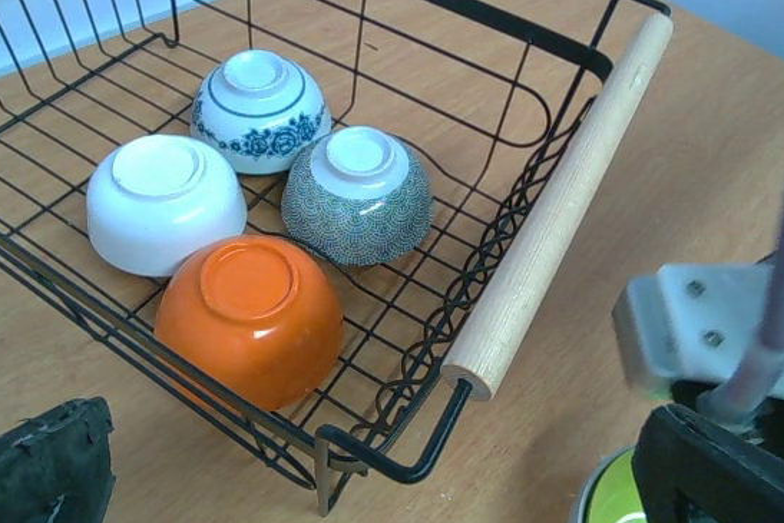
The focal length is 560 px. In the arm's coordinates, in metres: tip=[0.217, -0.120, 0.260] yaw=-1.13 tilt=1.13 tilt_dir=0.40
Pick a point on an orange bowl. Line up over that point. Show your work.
Orange bowl: at (251, 311)
Going straight down, the gripper lands: below the image
Gap right in the image ≈ -0.053 m
Gap up in the image ≈ 0.128 m
Image right, in the arm's axes = (cos(yaw), sin(yaw)) = (cos(-1.13), sin(-1.13)) = (0.427, -0.904)
Image up, in the arm's axes = (-sin(yaw), cos(yaw)) = (0.904, 0.427)
Move = gap right × image right + gap up × image up = -0.053 × (0.427, -0.904) + 0.128 × (0.904, 0.427) = (0.093, 0.103) m
Goal = tip + move = (0.217, -0.120) + (0.093, 0.103) = (0.310, -0.017) m
Length of the move = √(0.093² + 0.103²) = 0.139 m
Lined up before moving (within 0.02 m)? 0.139 ≥ 0.02, so no
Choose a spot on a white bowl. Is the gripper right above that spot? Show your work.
White bowl: at (165, 197)
Going straight down, the gripper lands: below the image
Gap right in the image ≈ -0.120 m
Gap up in the image ≈ 0.209 m
Image right, in the arm's axes = (cos(yaw), sin(yaw)) = (cos(-1.13), sin(-1.13)) = (0.427, -0.904)
Image up, in the arm's axes = (-sin(yaw), cos(yaw)) = (0.904, 0.427)
Move = gap right × image right + gap up × image up = -0.120 × (0.427, -0.904) + 0.209 × (0.904, 0.427) = (0.138, 0.198) m
Goal = tip + move = (0.217, -0.120) + (0.138, 0.198) = (0.355, 0.078) m
Length of the move = √(0.138² + 0.198²) = 0.241 m
Lined up (within 0.02 m)? 0.241 ≥ 0.02, so no
